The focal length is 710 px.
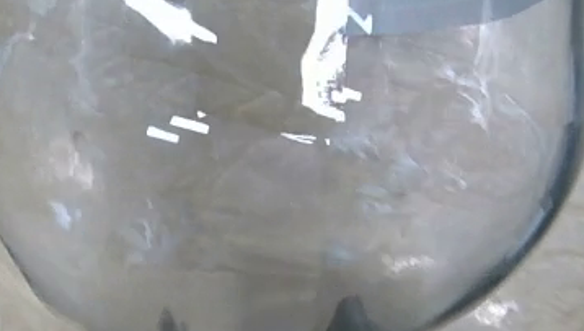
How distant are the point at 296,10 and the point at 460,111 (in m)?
0.039

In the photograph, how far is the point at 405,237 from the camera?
0.499ft

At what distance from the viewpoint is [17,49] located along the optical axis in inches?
5.90

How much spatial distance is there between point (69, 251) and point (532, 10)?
0.108m

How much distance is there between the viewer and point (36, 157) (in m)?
0.151

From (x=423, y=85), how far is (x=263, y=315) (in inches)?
2.31

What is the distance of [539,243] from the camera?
17.2 cm

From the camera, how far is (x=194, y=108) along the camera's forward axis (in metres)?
0.148

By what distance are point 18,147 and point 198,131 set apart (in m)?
0.039

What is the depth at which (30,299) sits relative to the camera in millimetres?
173

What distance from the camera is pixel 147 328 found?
152 millimetres

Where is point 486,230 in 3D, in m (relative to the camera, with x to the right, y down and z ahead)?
(0.042, 0.014, 0.154)

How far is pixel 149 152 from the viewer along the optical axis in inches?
5.85

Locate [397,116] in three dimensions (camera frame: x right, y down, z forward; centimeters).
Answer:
(2.1, -1.0, 14.8)

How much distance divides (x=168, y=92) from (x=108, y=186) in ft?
0.077

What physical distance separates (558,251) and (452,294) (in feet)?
0.107

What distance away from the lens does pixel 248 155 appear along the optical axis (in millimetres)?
149

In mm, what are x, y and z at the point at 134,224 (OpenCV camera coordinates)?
(-34, 13, 149)
